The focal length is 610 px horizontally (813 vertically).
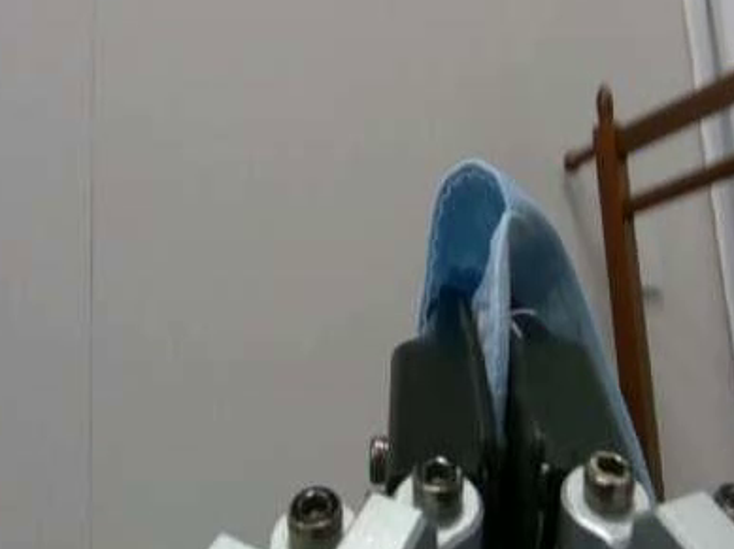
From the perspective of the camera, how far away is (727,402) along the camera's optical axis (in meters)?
1.073

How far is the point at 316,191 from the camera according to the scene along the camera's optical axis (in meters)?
0.724

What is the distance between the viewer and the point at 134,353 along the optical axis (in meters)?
0.587

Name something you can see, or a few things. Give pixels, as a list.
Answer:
- brown hanger stand (623, 276)
- blue fabric (491, 255)

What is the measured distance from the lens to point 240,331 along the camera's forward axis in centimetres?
64.0

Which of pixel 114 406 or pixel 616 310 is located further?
pixel 616 310

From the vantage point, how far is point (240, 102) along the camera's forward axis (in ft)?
2.289

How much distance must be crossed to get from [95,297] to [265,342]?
162 millimetres

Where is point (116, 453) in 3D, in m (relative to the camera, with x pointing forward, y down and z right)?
(0.563, 0.122, -0.225)

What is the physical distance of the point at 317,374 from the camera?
67.3 cm

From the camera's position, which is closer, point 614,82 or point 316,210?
point 316,210

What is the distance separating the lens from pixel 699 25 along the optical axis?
120.3 cm

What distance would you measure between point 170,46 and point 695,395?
0.932 meters

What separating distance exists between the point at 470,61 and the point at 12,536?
69.1 centimetres

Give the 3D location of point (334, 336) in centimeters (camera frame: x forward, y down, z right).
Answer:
(69.1, 5.3, -3.5)

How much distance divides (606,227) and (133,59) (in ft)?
2.181

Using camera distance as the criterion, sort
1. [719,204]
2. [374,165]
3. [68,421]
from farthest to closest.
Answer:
[719,204] → [374,165] → [68,421]

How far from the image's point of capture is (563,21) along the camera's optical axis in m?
0.987
